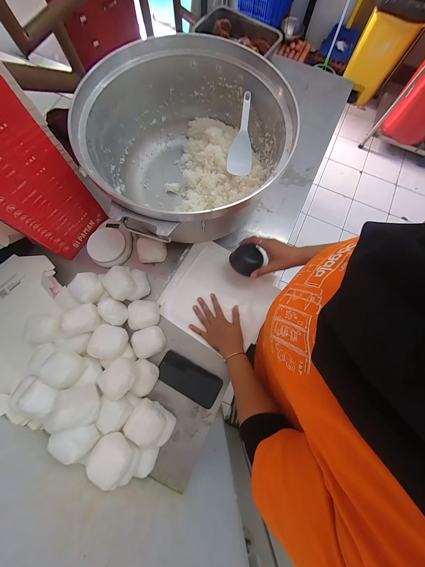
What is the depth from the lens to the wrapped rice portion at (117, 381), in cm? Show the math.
Opposite edges: (134, 362), (103, 393)
Physical size across the view ≈ 10.8 cm
Size in pixels = √((134 - 103)² + (393 - 362)²) = 44 px
Focal length ≈ 200 px
Distance from the camera = focal length · physical size / size in pixels = 200 · 10.8 / 44 = 49.1 cm
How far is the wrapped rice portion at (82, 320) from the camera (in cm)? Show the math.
Opposite edges: (60, 326), (99, 316)
Physical size across the view ≈ 9.9 cm
Size in pixels = √((99 - 60)² + (326 - 316)²) = 40 px
Distance from the camera = focal length · physical size / size in pixels = 200 · 9.9 / 40 = 49.5 cm
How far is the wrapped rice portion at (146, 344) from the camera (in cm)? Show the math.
Opposite edges: (132, 349), (165, 336)
Physical size across the view ≈ 9.3 cm
Size in pixels = √((165 - 132)² + (349 - 336)²) = 35 px
Distance from the camera = focal length · physical size / size in pixels = 200 · 9.3 / 35 = 53.1 cm
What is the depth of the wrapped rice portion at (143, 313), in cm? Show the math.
Opposite edges: (128, 315), (159, 315)
Physical size across the view ≈ 8.8 cm
Size in pixels = 159 - 128 = 31 px
Distance from the camera = focal length · physical size / size in pixels = 200 · 8.8 / 31 = 56.8 cm
